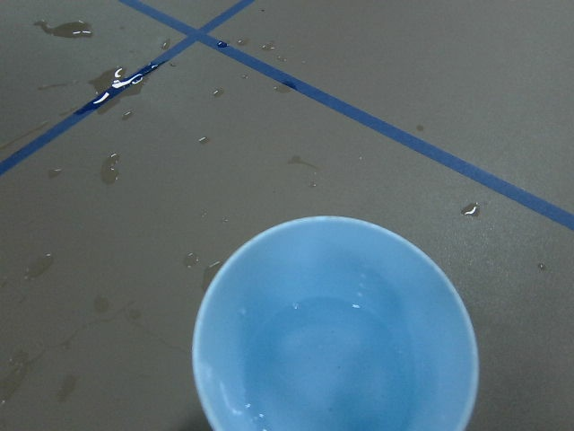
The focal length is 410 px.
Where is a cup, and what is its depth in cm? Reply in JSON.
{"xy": [333, 332], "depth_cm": 18.3}
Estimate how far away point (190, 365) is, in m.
0.193
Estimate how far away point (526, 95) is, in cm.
27.9
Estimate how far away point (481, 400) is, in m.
0.180
